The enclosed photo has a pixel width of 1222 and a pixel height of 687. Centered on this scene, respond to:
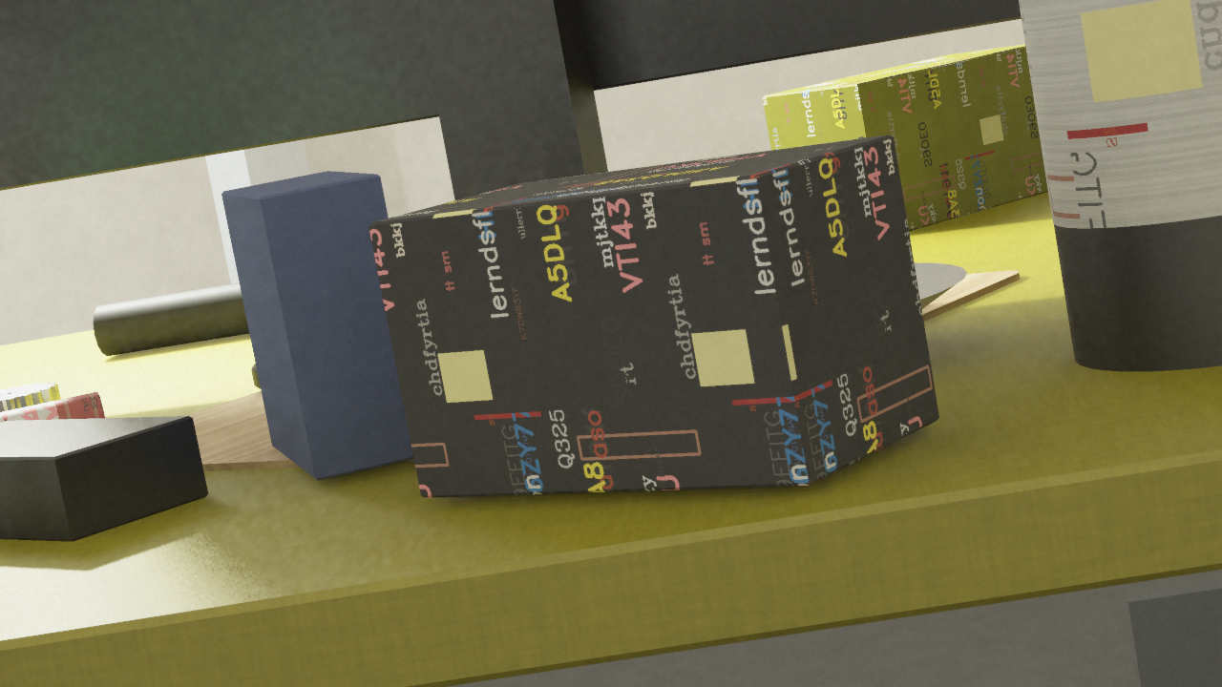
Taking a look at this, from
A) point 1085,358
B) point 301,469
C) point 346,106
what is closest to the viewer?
point 1085,358

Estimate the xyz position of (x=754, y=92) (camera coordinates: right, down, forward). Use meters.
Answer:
(0.302, -0.529, 5.145)

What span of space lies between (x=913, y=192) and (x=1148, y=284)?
448mm

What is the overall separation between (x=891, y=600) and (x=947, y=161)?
578mm

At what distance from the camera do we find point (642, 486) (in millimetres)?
610

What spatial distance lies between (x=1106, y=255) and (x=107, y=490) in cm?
29.1

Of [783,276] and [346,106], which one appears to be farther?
[346,106]

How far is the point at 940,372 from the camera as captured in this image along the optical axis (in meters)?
0.72

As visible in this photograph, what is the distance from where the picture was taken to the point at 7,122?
3.408 ft

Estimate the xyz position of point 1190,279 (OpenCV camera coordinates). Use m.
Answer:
(0.154, -0.017, 0.650)

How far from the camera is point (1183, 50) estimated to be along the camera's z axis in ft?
2.10

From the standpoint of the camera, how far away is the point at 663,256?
592 millimetres

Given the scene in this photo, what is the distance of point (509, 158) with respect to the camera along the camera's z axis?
934 mm

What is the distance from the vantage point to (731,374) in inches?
23.13

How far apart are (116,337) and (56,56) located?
0.18 m

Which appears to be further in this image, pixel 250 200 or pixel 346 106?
pixel 346 106

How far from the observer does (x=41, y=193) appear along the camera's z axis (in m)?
4.33
